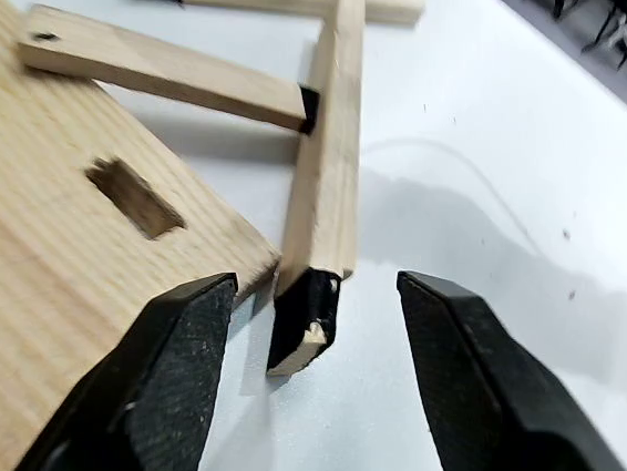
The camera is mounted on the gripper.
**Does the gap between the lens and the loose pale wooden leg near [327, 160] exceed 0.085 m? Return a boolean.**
True

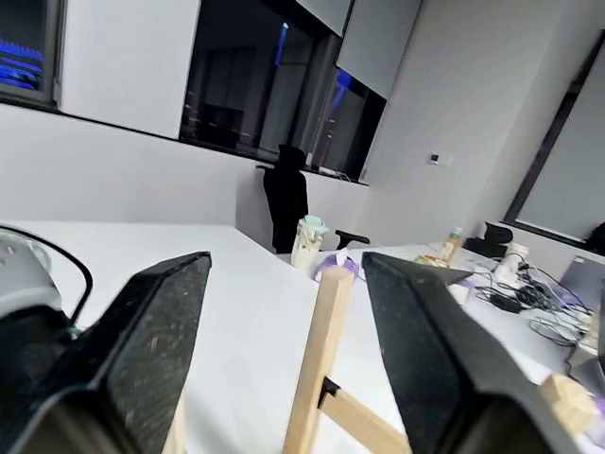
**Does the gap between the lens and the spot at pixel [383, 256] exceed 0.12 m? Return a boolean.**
False

